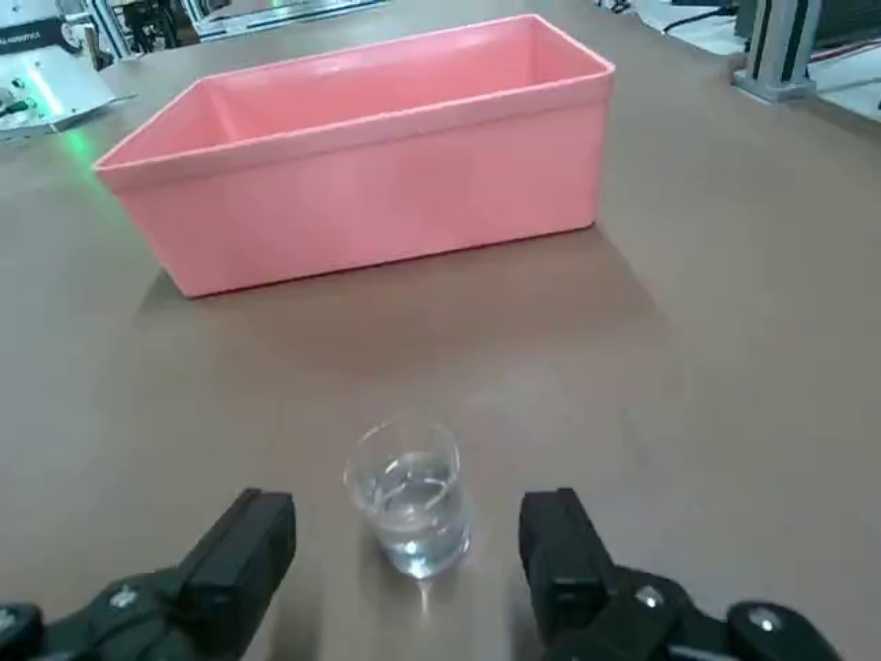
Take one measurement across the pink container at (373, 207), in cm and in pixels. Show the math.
Actual span ≈ 30.2 cm
Opposite edges: (117, 199), (606, 112)
Span in pixels = sqrt((606 - 117)^2 + (199 - 112)^2) = 497 px
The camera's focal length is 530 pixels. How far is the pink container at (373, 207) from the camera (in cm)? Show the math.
Distance from the camera = focal length * actual span / span in pixels = 530 * 30.2 / 497 = 32.2 cm
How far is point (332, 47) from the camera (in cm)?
111.1
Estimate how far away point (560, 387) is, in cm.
26.0
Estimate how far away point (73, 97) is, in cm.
90.9
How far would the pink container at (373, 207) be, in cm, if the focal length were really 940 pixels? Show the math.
Distance from the camera = focal length * actual span / span in pixels = 940 * 30.2 / 497 = 57.1 cm
